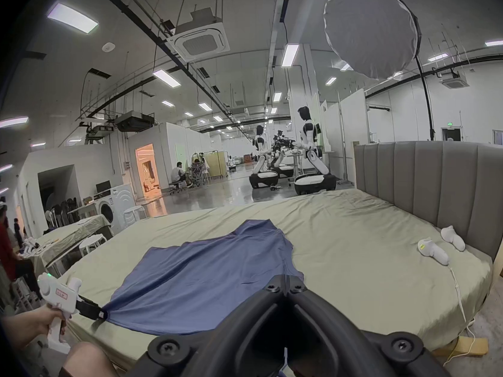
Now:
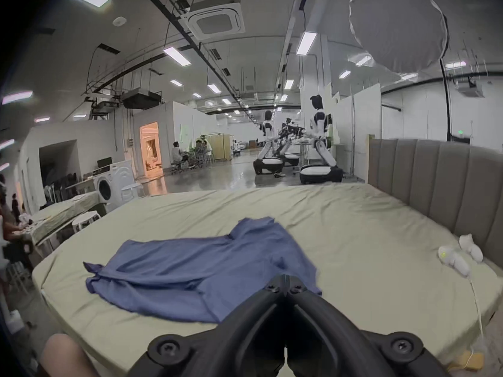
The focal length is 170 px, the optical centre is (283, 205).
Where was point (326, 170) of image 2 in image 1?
[319, 178]
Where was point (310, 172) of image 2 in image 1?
[304, 181]
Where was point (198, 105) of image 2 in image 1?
[190, 124]
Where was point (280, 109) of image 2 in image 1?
[271, 121]
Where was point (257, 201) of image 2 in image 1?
[254, 214]
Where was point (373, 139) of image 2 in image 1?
[357, 146]
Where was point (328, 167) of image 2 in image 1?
[321, 175]
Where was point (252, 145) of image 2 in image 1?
[247, 159]
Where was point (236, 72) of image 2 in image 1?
[225, 89]
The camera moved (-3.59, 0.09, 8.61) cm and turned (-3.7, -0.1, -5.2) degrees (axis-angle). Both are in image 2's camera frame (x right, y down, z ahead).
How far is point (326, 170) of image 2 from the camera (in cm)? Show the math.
In image 1: (319, 178)
Lens distortion: small
Corrected for the turn = (319, 178) rotated by (3.7, 0.1, 5.2) degrees = (323, 170)
Disparity in x = 323 - 326 = -3 px, too small to triangulate
Depth: about 264.7 cm
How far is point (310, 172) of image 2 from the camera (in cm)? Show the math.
In image 1: (304, 181)
Lens distortion: small
Corrected for the turn = (304, 181) rotated by (3.7, 0.1, 5.2) degrees = (307, 172)
Disparity in x = 307 - 310 = -3 px, too small to triangulate
Depth: about 268.6 cm
